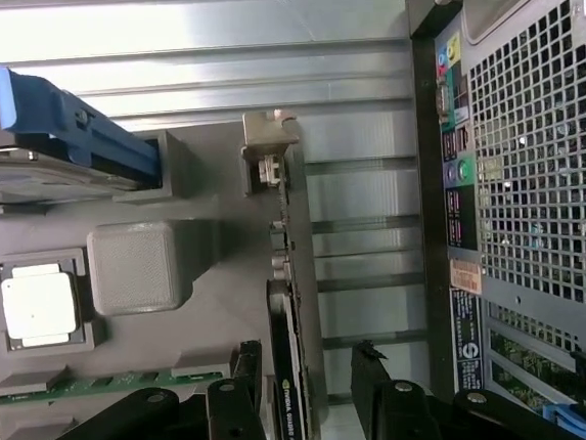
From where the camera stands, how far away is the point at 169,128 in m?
0.261

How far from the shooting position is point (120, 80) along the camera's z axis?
26.6 centimetres

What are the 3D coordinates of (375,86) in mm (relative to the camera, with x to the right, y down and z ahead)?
(56, -90, 273)

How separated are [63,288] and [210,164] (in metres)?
0.118

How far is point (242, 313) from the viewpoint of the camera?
266 millimetres

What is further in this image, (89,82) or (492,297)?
(89,82)

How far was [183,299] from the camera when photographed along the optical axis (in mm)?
130

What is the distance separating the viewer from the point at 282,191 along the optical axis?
0.619ft

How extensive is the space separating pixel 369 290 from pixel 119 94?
213mm

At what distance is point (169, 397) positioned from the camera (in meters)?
0.095

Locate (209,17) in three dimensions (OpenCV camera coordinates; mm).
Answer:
(-55, -133, 267)

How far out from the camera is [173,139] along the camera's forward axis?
235mm

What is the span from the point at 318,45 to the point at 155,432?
0.820 ft

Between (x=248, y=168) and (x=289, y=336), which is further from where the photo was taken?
(x=248, y=168)

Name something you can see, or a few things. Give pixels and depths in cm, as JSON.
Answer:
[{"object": "grey tray", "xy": [199, 338], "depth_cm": 26.4}, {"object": "gpu", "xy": [291, 288], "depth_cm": 19.1}]

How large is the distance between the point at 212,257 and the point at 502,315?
0.580ft

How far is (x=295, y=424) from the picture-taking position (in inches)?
7.64

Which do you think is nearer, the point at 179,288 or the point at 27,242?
the point at 179,288
